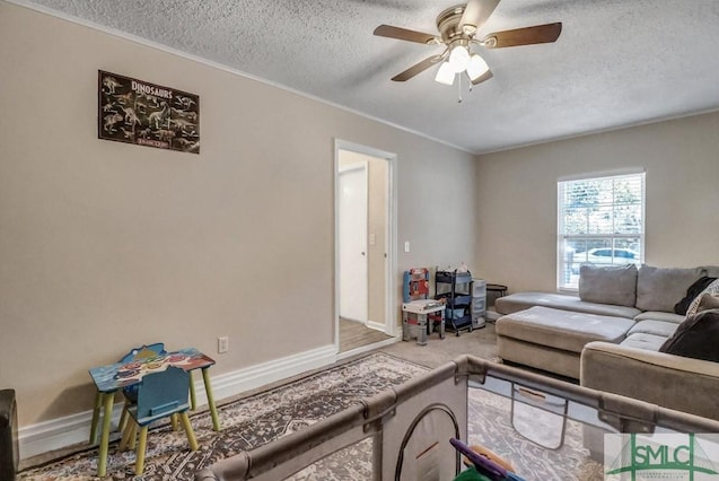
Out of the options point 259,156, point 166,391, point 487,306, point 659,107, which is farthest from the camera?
point 487,306

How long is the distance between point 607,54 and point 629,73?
47 centimetres

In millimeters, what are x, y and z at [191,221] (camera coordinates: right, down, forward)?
(-1221, -135, 2413)

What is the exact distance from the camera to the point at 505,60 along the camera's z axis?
246 cm

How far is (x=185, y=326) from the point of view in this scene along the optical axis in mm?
2380

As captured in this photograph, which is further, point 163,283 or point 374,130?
point 374,130

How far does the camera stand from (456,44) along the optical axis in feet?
6.51

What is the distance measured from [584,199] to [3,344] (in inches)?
218

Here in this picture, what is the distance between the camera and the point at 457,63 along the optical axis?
76.6 inches

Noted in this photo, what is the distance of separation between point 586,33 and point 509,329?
7.81ft

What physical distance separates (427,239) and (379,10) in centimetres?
292

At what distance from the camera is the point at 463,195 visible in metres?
5.03

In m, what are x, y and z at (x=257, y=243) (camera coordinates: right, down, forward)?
(-0.84, 0.02, 2.76)

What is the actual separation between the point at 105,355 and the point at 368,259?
2.97m

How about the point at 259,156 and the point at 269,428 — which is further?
the point at 259,156

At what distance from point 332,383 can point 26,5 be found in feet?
10.2

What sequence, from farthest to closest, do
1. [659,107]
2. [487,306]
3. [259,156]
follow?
1. [487,306]
2. [659,107]
3. [259,156]

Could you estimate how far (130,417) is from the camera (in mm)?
1898

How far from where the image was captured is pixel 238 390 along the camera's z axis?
2598 millimetres

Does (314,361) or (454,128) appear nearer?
(314,361)

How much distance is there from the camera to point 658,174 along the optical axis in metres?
3.76

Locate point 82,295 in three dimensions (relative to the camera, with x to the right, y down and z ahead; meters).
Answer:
(-1.67, 0.33, 2.00)

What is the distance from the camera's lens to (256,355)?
8.95 ft
